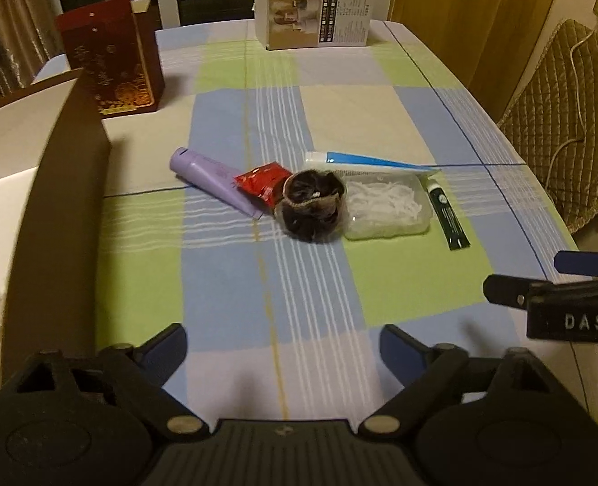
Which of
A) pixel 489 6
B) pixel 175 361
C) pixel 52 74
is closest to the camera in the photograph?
pixel 175 361

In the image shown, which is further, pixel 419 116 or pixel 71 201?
pixel 419 116

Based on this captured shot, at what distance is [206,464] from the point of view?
0.048m

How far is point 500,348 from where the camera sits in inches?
10.18

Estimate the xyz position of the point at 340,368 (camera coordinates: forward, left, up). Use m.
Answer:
(0.245, -0.032, -0.096)

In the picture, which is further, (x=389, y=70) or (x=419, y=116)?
(x=389, y=70)

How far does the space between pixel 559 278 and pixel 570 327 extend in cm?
24.2

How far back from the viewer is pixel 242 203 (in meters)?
0.314

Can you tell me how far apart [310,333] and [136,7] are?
398 millimetres

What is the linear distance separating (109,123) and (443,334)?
462mm

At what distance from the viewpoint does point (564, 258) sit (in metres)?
0.214

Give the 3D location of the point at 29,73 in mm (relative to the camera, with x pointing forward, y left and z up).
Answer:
(966, 1158, 747)

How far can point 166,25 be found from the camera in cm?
133.5

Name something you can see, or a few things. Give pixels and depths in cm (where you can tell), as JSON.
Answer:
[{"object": "clear plastic box", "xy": [386, 207]}, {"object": "dark hair scrunchie", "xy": [311, 204], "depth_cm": 26.2}, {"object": "dark red box", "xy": [115, 55], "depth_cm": 31.2}, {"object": "container", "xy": [61, 211], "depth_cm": 21.4}, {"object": "white-and-blue tube", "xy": [370, 161], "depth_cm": 32.7}, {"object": "purple tube", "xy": [212, 180], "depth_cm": 31.5}]

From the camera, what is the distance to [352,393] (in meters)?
0.235

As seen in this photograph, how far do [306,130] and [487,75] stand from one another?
77.7 centimetres

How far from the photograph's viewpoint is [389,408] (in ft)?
0.216

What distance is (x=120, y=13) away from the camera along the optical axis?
27.0 centimetres
